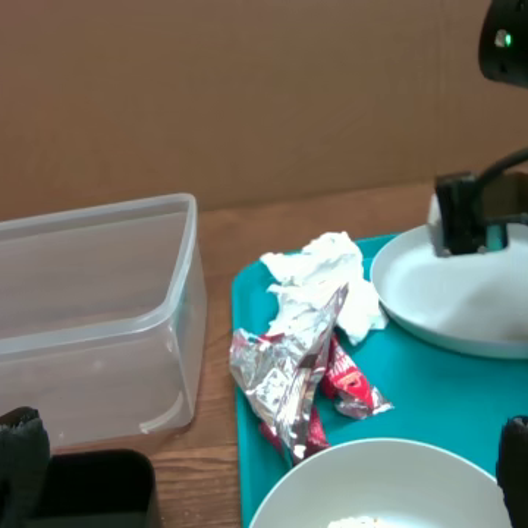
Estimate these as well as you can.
Suppose you drive the end effector forward by 200 millimetres. Would you still come up short of the foil wrapper near (280, 373)? Write 1 for yes and 0 for no.
Answer:
0
The gripper tips — how far from the red packet near (354, 385)?
Answer:
around 216 millimetres
